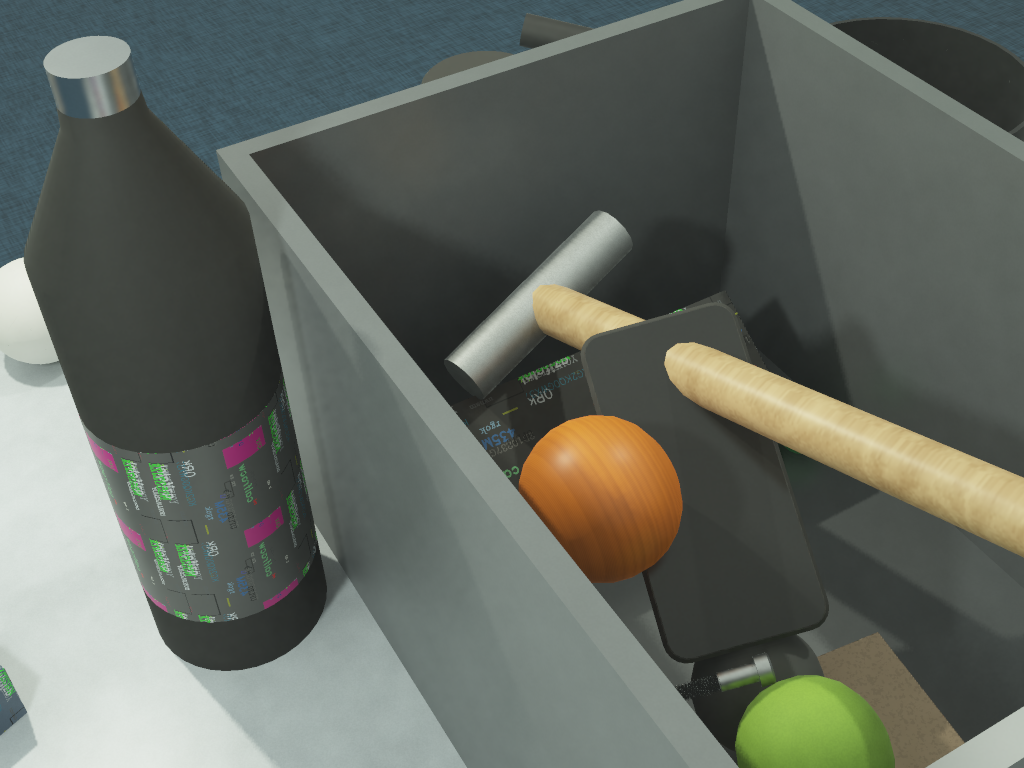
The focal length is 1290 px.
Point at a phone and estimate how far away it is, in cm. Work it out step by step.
Location: (728, 493)
Endpoints: (657, 317), (751, 645)
Apparent size = √((751 − 657)² + (645 − 317)²) = 341 px
Physical size ≈ 14.4 cm
Depth = focal length × physical size / apparent size = 1290 × 14.4 / 341 = 54.5 cm
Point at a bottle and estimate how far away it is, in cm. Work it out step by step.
Location: (173, 368)
Endpoints: (69, 388), (270, 314)
Apparent size = √((270 − 69)² + (388 − 314)²) = 214 px
Physical size ≈ 8.5 cm
Depth = focal length × physical size / apparent size = 1290 × 8.5 / 214 = 51.2 cm
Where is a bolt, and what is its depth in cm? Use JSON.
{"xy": [732, 678], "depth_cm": 50.3}
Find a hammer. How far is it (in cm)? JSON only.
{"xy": [742, 393], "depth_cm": 52.4}
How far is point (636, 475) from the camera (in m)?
0.486
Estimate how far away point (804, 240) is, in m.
0.706
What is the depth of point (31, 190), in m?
2.093
